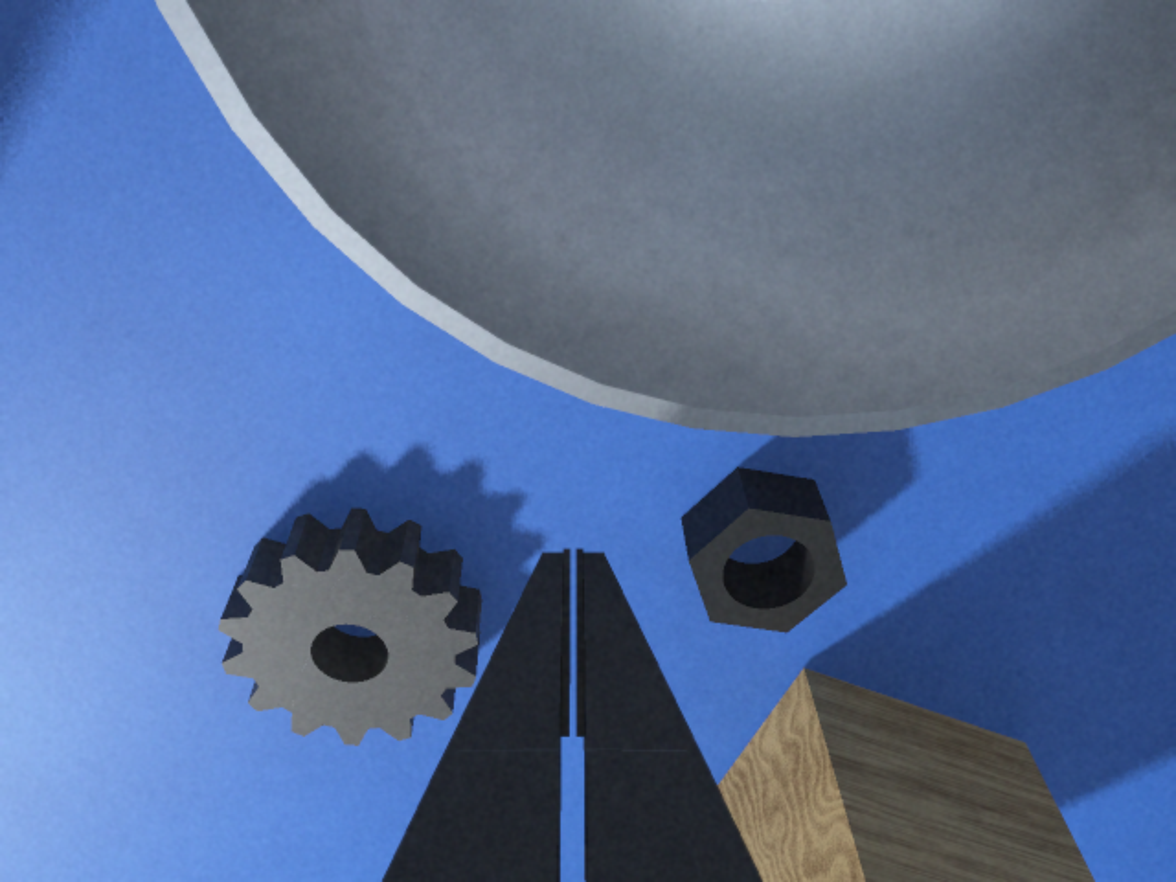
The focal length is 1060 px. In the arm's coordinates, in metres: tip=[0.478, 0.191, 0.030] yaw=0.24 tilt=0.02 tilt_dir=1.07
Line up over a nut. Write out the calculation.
Nut: pixel (774, 579)
Spot straight below the gripper: (570, 475)
Gap right in the image ≈ 0.038 m
Gap up in the image ≈ -0.020 m
Image right, in the arm's axes = (cos(yaw), sin(yaw)) = (cos(0.24), sin(0.24)) = (0.971, 0.238)
Image up, in the arm's axes = (-sin(yaw), cos(yaw)) = (-0.238, 0.971)
Move = gap right × image right + gap up × image up = 0.038 × (0.971, 0.238) + (-0.020) × (-0.238, 0.971) = (0.042, -0.010) m
New position = tip + move = (0.478, 0.191) + (0.042, -0.010) = (0.520, 0.181) m
Distance to move = √(0.042² + (-0.010)²) = 0.043 m
Lined up before the move (within 0.02 m)? 0.043 ≥ 0.02, so no
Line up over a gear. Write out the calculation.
Gear: pixel (362, 594)
Spot straight below the gripper: (570, 475)
Gap right in the image ≈ -0.037 m
Gap up in the image ≈ -0.017 m
Image right, in the arm's axes = (cos(yaw), sin(yaw)) = (cos(0.24), sin(0.24)) = (0.971, 0.238)
Image up, in the arm's axes = (-sin(yaw), cos(yaw)) = (-0.238, 0.971)
Move = gap right × image right + gap up × image up = -0.037 × (0.971, 0.238) + (-0.017) × (-0.238, 0.971) = (-0.032, -0.025) m
New position = tip + move = (0.478, 0.191) + (-0.032, -0.025) = (0.446, 0.166) m
Distance to move = √((-0.032)² + (-0.025)²) = 0.041 m
Lined up before the move (within 0.02 m)? 0.041 ≥ 0.02, so no
